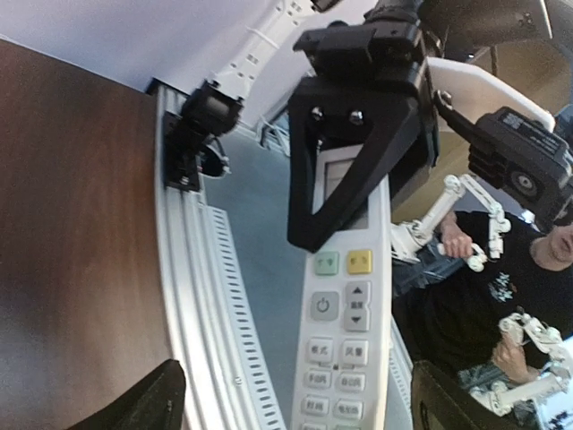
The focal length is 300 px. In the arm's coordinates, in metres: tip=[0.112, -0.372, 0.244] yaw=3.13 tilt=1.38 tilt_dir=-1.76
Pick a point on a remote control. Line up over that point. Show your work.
Remote control: pixel (345, 344)
Spot straight below the gripper: (127, 429)
Gap right in the image ≈ 0.016 m
Gap up in the image ≈ 0.015 m
Image right, in the arm's axes = (cos(yaw), sin(yaw)) = (cos(3.13), sin(3.13)) = (-1.000, 0.012)
Image up, in the arm's axes = (-sin(yaw), cos(yaw)) = (-0.012, -1.000)
Move = gap right * image right + gap up * image up = 0.016 * (-1.000, 0.012) + 0.015 * (-0.012, -1.000) = (-0.016, -0.015) m
New position = tip + move = (0.112, -0.372) + (-0.016, -0.015) = (0.096, -0.387) m
Length of the move = sqrt((-0.016)^2 + (-0.015)^2) = 0.022 m
Lined up before the move (within 0.02 m)? 0.022 >= 0.02, so no
